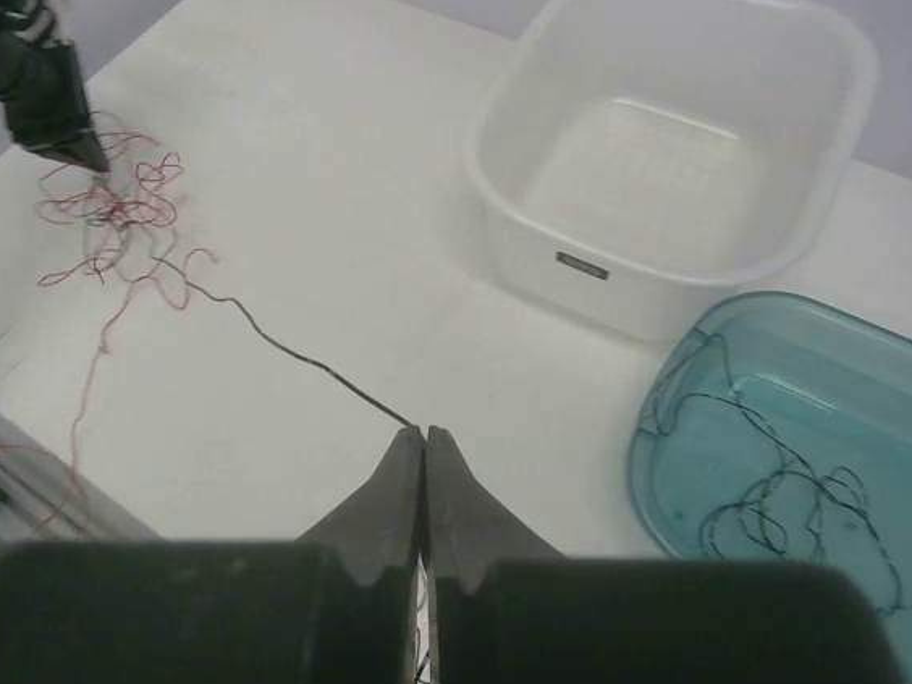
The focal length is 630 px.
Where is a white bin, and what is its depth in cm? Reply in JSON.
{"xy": [658, 147], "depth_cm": 69.3}
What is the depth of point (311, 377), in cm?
60.3
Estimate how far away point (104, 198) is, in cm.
72.7
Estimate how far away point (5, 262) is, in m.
0.69
